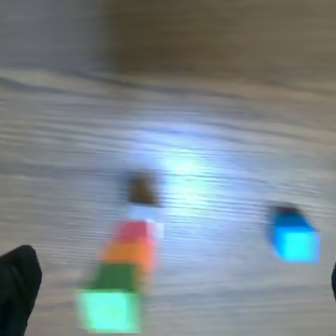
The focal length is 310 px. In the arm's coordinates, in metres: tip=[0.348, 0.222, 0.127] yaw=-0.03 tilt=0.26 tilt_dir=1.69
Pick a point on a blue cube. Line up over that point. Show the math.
Blue cube: pixel (296, 236)
Going straight down, the gripper lands at: (194, 165)
Gap right in the image ≈ 0.078 m
Gap up in the image ≈ -0.047 m
Image right, in the arm's axes = (cos(yaw), sin(yaw)) = (cos(-0.03), sin(-0.03)) = (1.000, -0.030)
Image up, in the arm's axes = (-sin(yaw), cos(yaw)) = (0.030, 1.000)
Move = gap right × image right + gap up × image up = 0.078 × (1.000, -0.030) + (-0.047) × (0.030, 1.000) = (0.077, -0.049) m
New position = tip + move = (0.348, 0.222) + (0.077, -0.049) = (0.425, 0.173) m
Distance to move = √(0.077² + (-0.049)²) = 0.091 m
Lined up before moving (within 0.02 m)? 0.091 ≥ 0.02, so no
